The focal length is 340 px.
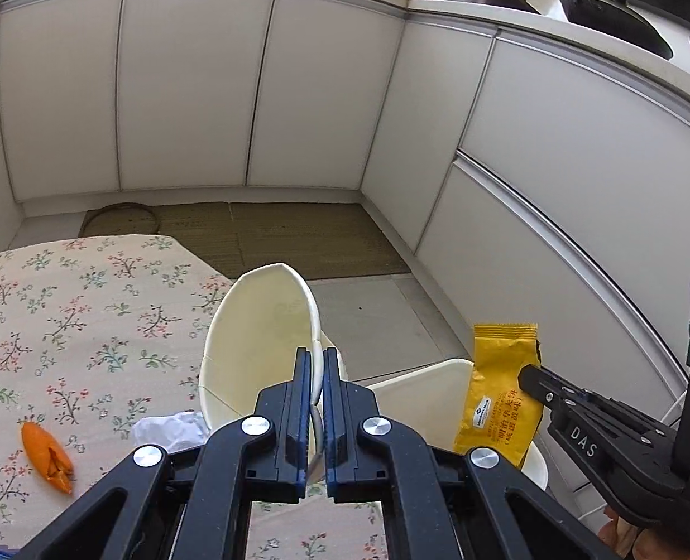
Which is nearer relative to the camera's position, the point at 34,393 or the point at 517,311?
the point at 34,393

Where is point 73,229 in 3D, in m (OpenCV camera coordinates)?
(-0.825, -0.154, 0.807)

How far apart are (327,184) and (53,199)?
3.096 feet

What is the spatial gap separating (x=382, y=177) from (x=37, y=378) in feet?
3.386

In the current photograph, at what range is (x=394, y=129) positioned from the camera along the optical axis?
97.3 cm

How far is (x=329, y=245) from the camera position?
1.046 m

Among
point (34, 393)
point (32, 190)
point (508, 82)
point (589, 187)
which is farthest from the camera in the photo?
point (32, 190)

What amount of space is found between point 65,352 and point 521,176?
79.4cm

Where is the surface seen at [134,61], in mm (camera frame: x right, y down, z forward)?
(-533, -571, 632)

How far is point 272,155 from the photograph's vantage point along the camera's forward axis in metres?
1.000

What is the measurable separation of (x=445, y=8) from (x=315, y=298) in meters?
0.842

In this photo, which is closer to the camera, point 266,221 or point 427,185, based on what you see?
point 427,185

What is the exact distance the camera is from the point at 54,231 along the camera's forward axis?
778 mm

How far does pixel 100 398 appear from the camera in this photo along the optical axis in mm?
275

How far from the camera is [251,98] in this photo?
848 millimetres

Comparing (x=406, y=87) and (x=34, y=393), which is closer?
(x=34, y=393)

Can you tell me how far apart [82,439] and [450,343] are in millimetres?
816

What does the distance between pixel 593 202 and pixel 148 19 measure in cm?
105.8

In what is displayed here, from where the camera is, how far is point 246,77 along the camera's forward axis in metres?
0.801

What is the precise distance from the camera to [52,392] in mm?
253

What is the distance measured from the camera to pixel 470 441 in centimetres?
22.6

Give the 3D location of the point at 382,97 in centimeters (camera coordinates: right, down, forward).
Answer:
(12.9, -58.0, 99.0)

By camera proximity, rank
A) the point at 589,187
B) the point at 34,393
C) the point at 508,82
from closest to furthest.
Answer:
the point at 34,393, the point at 589,187, the point at 508,82
